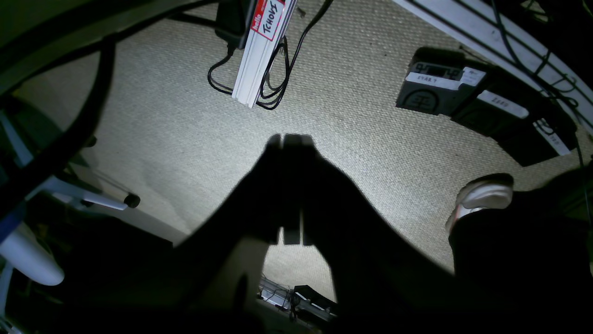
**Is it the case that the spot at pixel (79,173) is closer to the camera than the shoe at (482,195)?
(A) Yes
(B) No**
(B)

